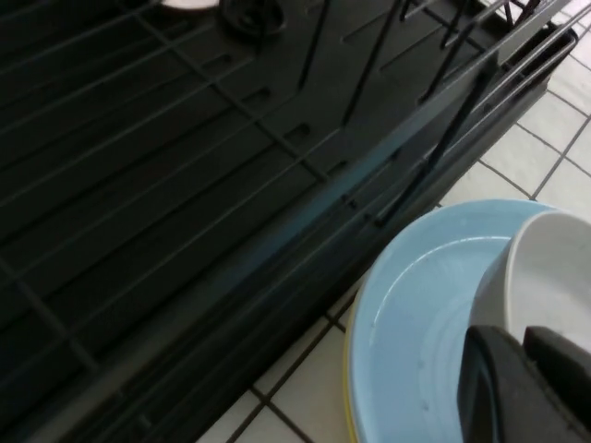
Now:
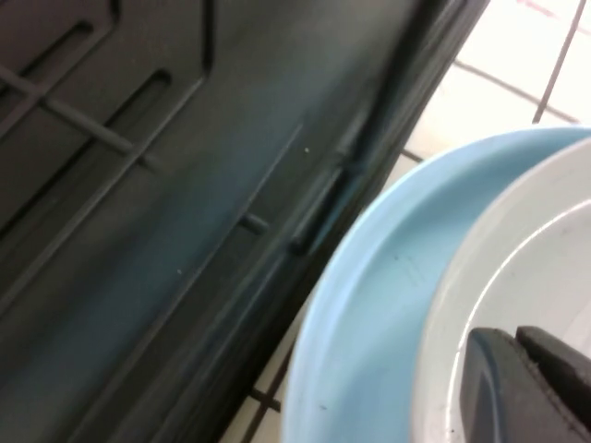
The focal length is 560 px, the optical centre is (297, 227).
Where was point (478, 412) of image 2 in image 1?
on the gripper
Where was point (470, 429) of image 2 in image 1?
on the gripper
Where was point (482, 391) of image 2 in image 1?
on the gripper
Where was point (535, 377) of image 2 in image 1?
on the gripper
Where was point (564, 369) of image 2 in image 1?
on the gripper
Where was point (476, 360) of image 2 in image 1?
on the gripper
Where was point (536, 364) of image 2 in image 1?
on the gripper
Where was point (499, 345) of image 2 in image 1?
on the gripper
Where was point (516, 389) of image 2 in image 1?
on the gripper
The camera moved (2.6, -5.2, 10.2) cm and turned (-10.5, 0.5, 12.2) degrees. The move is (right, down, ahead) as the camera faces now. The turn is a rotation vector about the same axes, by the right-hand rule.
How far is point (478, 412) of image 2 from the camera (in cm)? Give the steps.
Match in image 1: it moves with the camera, so can't triangulate
Depth by eye ~ 10.5 cm
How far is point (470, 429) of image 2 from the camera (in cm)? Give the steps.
Match in image 1: it moves with the camera, so can't triangulate
Depth by eye ~ 11.1 cm
